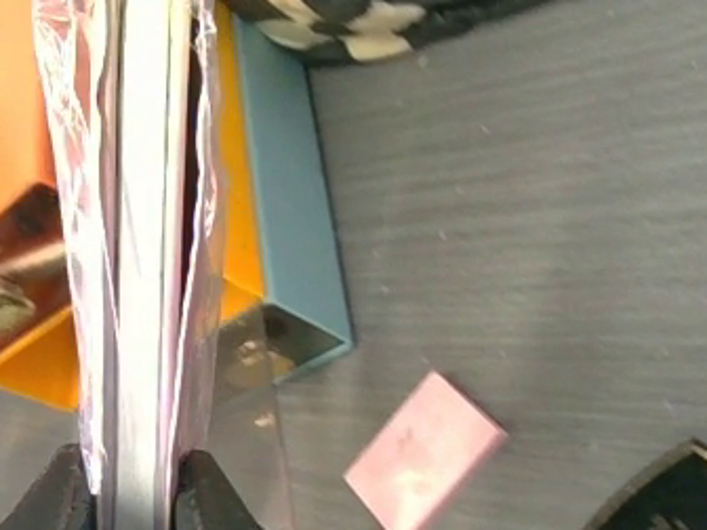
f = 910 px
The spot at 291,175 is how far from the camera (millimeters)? Roughly 552 mm from the viewpoint.
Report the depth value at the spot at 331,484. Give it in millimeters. Estimated at 492 mm.
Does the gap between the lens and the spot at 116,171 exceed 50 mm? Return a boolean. True
